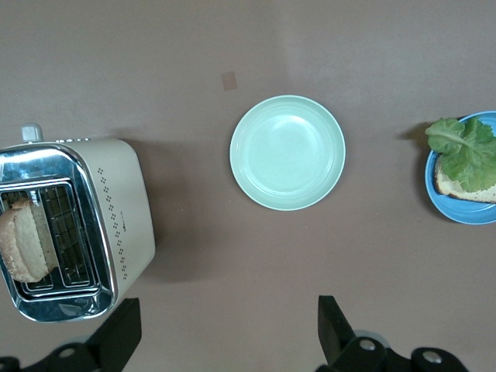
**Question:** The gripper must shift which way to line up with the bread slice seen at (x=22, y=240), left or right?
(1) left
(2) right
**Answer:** (1)

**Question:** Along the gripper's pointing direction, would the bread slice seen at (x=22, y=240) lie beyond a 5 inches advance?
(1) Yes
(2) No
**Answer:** (1)

